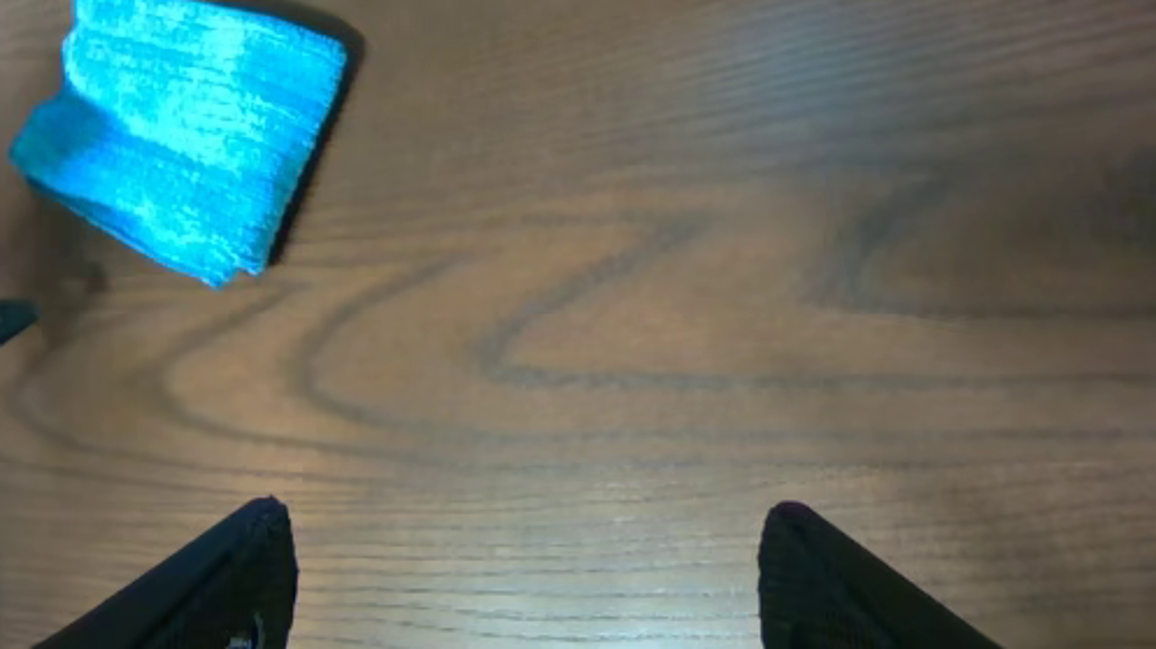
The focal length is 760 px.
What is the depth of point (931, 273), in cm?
25.4
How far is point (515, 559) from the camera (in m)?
0.291
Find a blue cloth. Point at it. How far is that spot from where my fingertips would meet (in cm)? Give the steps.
Where the fingertips would meet: at (517, 560), depth ≈ 9.5 cm
Blue cloth: at (166, 145), depth ≈ 36.2 cm
Forward = object depth - fingertip depth = 36.2 - 9.5 = 26.7 cm
Right of the fingertips ≈ -16.9 cm
Down from the fingertips ≈ -10.1 cm
Distance = √(forward² + right² + down²) = √(26.7² + (-16.9)² + (-10.1)²) = 33.2 cm
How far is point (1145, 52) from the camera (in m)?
0.243
